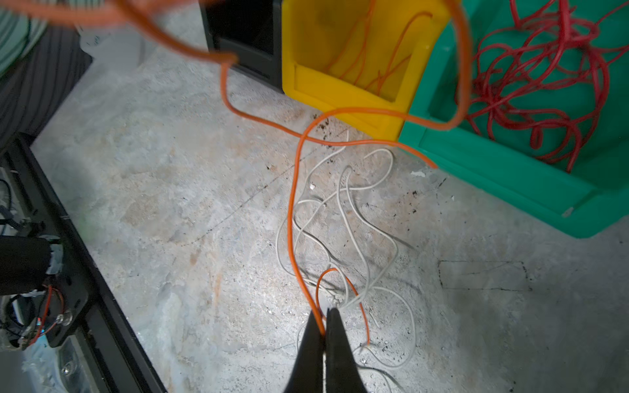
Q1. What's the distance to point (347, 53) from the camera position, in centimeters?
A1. Approximately 23.6 cm.

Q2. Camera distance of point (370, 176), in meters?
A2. Approximately 0.200 m.

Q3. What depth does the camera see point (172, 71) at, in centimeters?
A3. Approximately 32.6 cm.

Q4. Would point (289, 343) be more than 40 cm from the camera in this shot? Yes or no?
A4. No.

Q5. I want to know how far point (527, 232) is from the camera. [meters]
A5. Approximately 0.157 m.

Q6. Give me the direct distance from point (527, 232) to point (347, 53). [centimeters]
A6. Approximately 21.9 cm.

